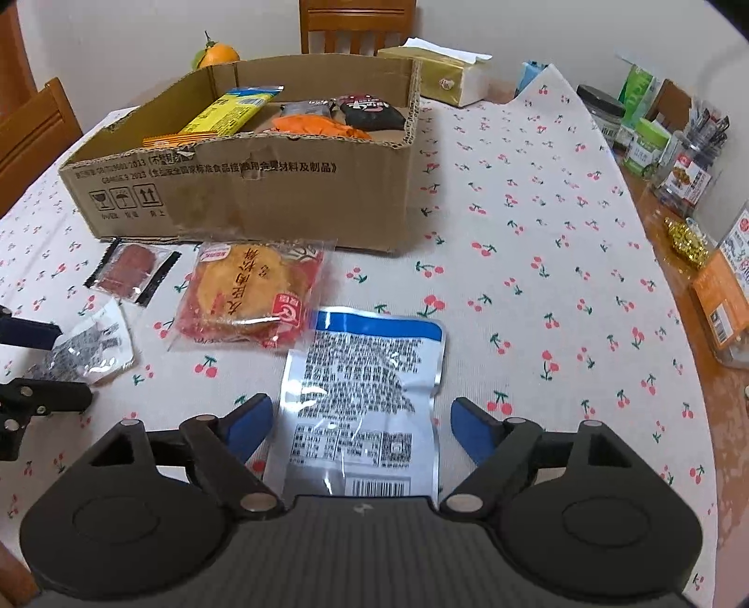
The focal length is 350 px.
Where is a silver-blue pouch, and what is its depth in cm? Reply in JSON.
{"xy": [365, 398], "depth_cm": 15.8}
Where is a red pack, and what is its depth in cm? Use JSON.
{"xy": [247, 294], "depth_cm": 16.5}
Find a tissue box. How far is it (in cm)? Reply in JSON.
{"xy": [449, 75], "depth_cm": 34.0}
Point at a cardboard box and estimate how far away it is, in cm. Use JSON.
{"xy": [280, 197], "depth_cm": 18.1}
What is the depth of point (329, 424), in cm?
15.1
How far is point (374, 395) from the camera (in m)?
0.159
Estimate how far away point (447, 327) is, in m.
0.184
